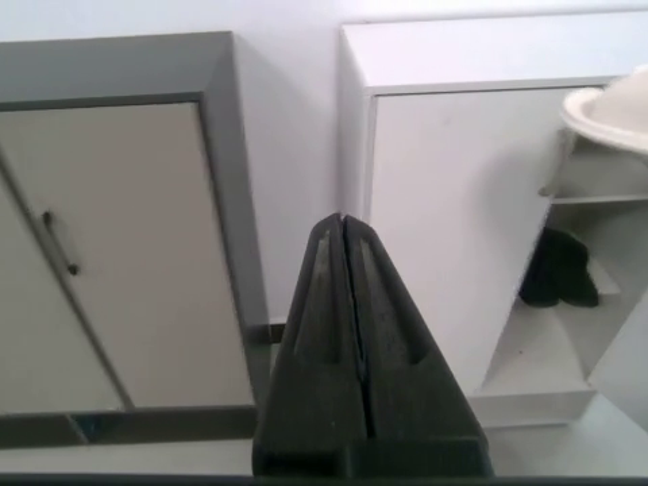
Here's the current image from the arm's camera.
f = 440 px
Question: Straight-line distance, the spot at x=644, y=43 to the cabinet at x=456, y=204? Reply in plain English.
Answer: The direct distance between the spot at x=644, y=43 and the cabinet at x=456, y=204 works out to 30.1 cm.

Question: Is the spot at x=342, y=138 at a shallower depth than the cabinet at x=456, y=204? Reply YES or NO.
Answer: NO

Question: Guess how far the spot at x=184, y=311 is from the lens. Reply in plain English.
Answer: From the viewpoint of this photo, the spot at x=184, y=311 is 67.8 cm away.

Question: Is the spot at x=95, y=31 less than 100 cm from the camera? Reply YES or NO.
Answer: YES

